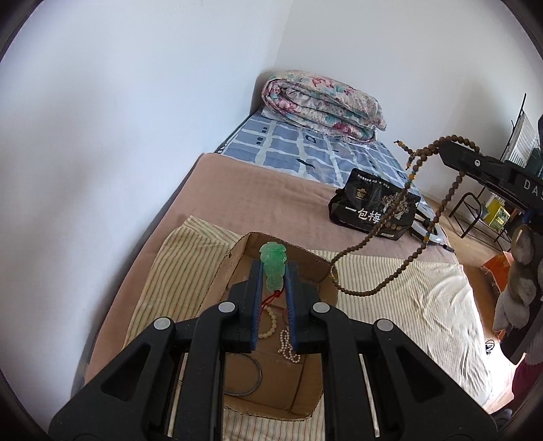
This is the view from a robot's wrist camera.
Is the pink blanket at column 255, row 190 out past 330 millimetres from the camera? Return a boolean.

true

What's the camera depth reading for the spot at pixel column 264, row 95 in millimetres?

986

Please tell me the depth of the open cardboard box at column 282, row 380 as seen from the camera. Answer in millimetres.

226

Compute the depth of the striped cloth at column 407, row 288 in camera coordinates. Answer in millimetres.

406

Work out whether the spot at pixel column 178, row 78 or the green jade pendant at column 274, row 268 is the more distant one.

spot at pixel column 178, row 78

Can you tell how far the spot at pixel column 242, row 117 is from the camera in millimetres?

932

